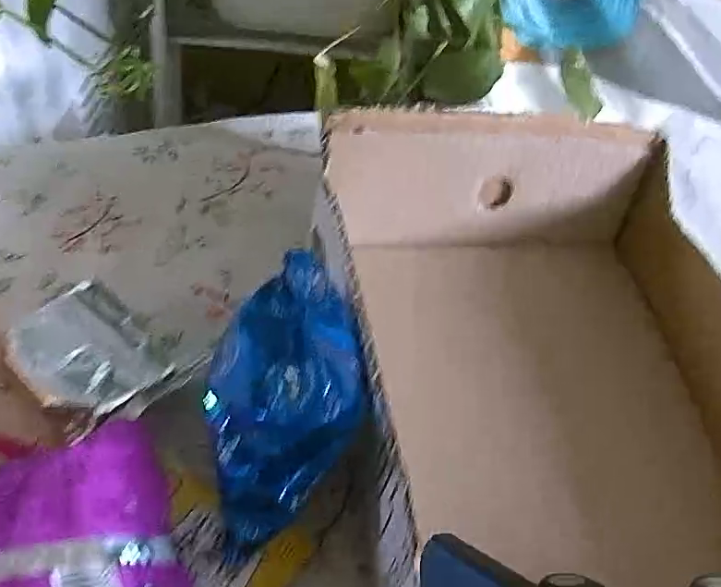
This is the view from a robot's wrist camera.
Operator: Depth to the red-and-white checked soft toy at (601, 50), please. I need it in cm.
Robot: This photo doesn't show any red-and-white checked soft toy.
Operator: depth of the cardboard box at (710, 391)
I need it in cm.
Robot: 31.6 centimeters
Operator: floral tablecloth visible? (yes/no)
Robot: yes
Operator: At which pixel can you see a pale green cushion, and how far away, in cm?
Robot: I can't see the pale green cushion here.
